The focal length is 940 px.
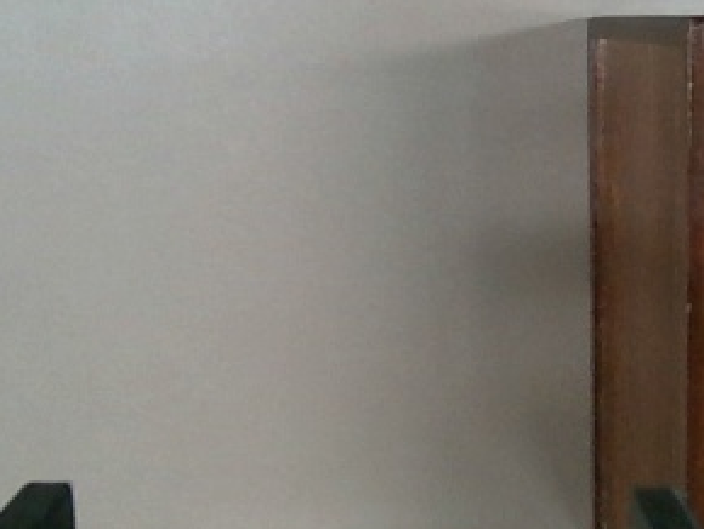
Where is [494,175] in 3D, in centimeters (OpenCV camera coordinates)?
(8.7, -5.4, 56.9)

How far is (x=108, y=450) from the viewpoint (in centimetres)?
63.0

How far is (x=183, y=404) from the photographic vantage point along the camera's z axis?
0.619m

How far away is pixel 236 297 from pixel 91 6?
0.197m

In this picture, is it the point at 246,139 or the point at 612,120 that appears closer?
the point at 612,120

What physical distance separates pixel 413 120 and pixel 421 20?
0.060m

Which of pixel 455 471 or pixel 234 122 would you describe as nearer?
pixel 234 122

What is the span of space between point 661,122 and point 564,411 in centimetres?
26.5

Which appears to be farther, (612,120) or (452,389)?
(452,389)

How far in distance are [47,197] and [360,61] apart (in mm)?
211

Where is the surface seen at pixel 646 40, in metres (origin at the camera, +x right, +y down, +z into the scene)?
(0.132, -0.100, 0.405)

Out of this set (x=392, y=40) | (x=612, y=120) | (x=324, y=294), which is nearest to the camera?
(x=612, y=120)

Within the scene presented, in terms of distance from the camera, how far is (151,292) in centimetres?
60.1

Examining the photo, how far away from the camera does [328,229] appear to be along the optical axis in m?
0.584

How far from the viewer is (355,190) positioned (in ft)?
1.892

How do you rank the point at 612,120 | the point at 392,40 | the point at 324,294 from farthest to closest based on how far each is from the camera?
the point at 324,294, the point at 392,40, the point at 612,120

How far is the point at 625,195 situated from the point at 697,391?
13.0 centimetres

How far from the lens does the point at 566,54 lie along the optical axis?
0.547 metres

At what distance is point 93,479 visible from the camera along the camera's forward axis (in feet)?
2.086

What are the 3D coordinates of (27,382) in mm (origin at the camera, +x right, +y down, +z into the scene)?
(-206, 74, 622)

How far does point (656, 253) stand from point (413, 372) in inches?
9.07

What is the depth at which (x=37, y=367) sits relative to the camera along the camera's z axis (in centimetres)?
61.9

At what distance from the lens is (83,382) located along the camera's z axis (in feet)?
2.032
